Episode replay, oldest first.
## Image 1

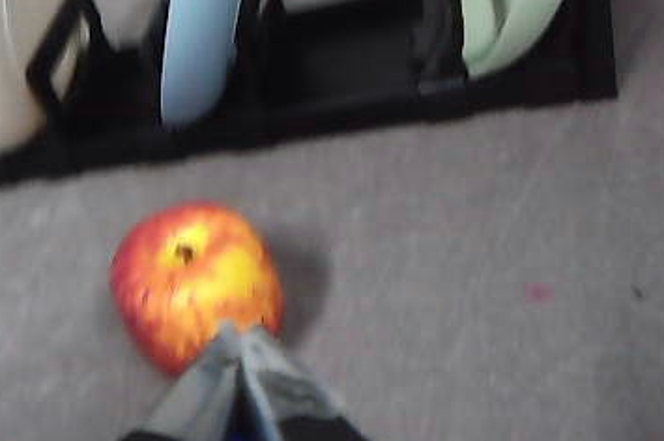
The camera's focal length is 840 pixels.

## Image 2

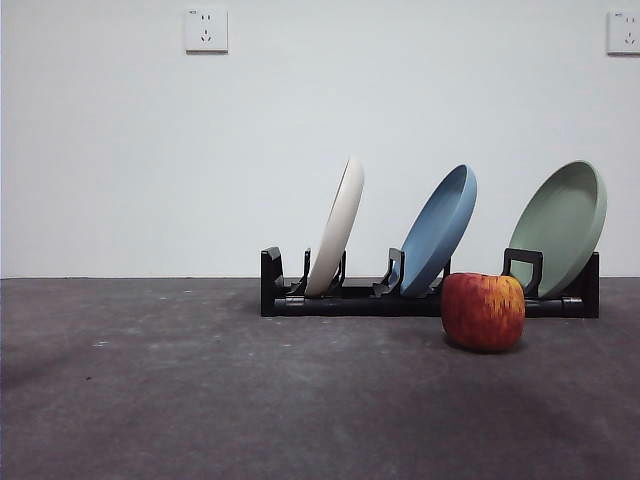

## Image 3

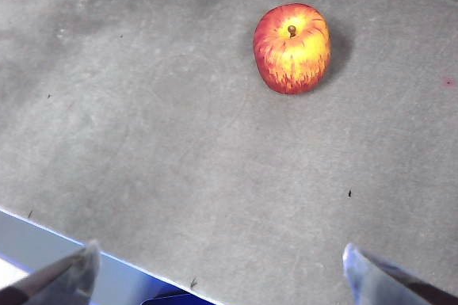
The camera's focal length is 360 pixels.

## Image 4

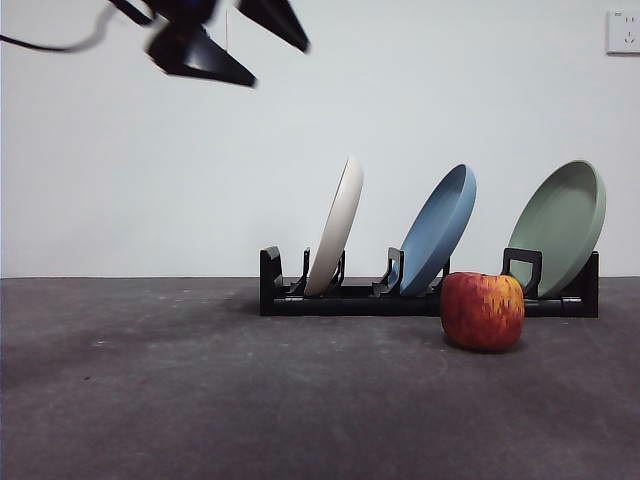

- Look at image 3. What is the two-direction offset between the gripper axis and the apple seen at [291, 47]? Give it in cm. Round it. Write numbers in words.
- Right: six centimetres, then up: seven centimetres.
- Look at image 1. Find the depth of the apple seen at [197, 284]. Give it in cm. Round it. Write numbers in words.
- Thirty-three centimetres.
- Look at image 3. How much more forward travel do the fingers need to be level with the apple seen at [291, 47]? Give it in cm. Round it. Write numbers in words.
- Twenty-one centimetres.
